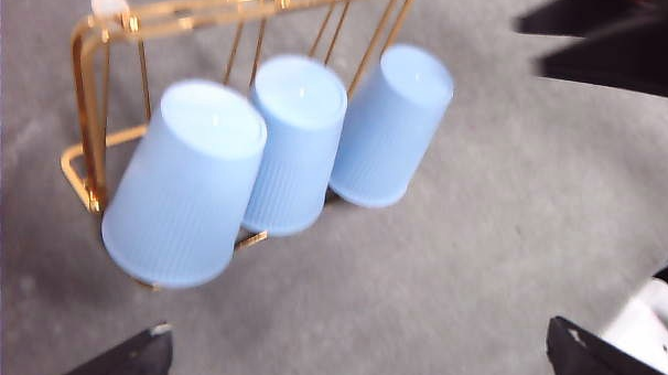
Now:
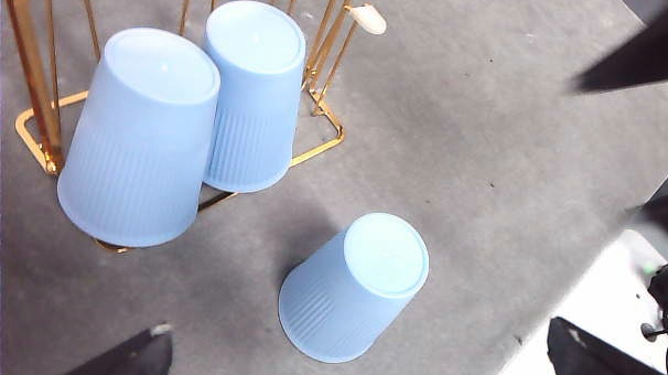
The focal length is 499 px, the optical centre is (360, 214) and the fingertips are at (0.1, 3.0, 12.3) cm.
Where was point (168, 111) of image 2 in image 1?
[216, 161]
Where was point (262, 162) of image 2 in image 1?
[299, 207]
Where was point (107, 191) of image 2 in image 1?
[151, 233]
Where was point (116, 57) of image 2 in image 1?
[171, 111]
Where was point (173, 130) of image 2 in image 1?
[220, 180]
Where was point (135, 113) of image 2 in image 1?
[184, 162]
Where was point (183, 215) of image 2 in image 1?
[220, 259]
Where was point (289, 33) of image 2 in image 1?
[332, 88]
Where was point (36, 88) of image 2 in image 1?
[90, 134]
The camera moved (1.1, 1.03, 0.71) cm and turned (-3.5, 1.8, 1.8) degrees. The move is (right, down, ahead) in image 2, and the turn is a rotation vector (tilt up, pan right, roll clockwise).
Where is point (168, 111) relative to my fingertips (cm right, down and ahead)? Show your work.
Match in image 1: (216, 161)
Lens distortion: small
Corrected for the turn = (216, 161) rotated by (3.5, -1.8, -1.8) degrees = (195, 134)
Parallax in x = 195 - 168 = 27 px
Pixels from centre = 195 - 360 = -165 px
Depth = (focal length * move right - pixels from centre * move ahead) / parallax = (499 * 1.1 - (-165) * 0.71) / 27 = (548.9 - (-117.15)) / 27 = 666.05 / 27 = 24.7 cm
Right of the camera = (x - centre x) * depth / focal length = (168 - 360) * 24.7 / 499 = -9.5 cm
Down from the camera = (y - centre y) * depth / focal length = (111 - 214) * 24.7 / 499 = -5.1 cm
Offset = (right, down, depth) - fingertips = (-9.5, -5.1, 24.7) - (0.1, 3.0, 12.3) = (-9.6, -8.1, 12.4) cm
Between the fingers? no
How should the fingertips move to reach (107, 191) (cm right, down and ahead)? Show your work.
Match in image 1: (151, 233)
Lens distortion: small
Corrected for the turn = (151, 233) rotated by (3.5, -1.8, -1.8) degrees = (133, 209)
Parallax in x = 133 - 107 = 26 px
Pixels from centre = 133 - 360 = -227 px
Depth = (focal length * move right - pixels from centre * move ahead) / parallax = (499 * 1.1 - (-227) * 0.71) / 26 = (548.9 - (-161.17)) / 26 = 710.07 / 26 = 27.3 cm
Right of the camera = (x - centre x) * depth / focal length = (107 - 360) * 27.3 / 499 = -13.8 cm
Down from the camera = (y - centre y) * depth / focal length = (191 - 214) * 27.3 / 499 = -1.3 cm
Offset = (right, down, depth) - fingertips = (-13.8, -1.3, 27.3) - (0.1, 3.0, 12.3) = (-13.9, -4.3, 15.0) cm
Between the fingers? no
